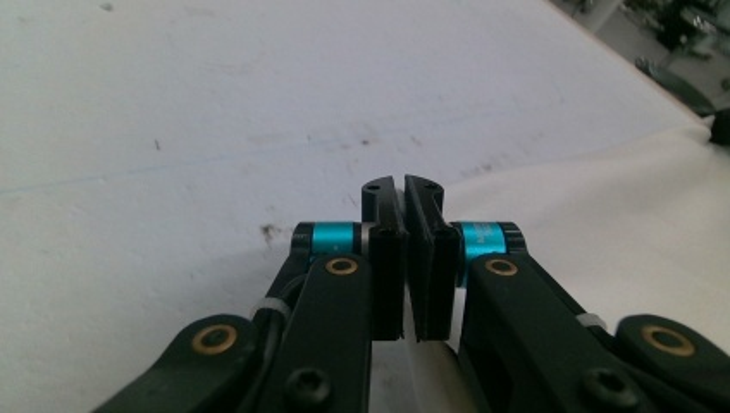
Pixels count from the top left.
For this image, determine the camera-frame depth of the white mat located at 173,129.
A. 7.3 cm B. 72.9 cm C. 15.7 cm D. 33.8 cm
C
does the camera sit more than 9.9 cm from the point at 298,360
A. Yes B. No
B
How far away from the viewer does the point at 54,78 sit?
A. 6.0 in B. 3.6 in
A
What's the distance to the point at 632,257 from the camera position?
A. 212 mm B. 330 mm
A
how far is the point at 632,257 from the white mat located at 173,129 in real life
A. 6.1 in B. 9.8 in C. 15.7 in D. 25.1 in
B
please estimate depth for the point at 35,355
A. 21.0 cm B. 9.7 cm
B
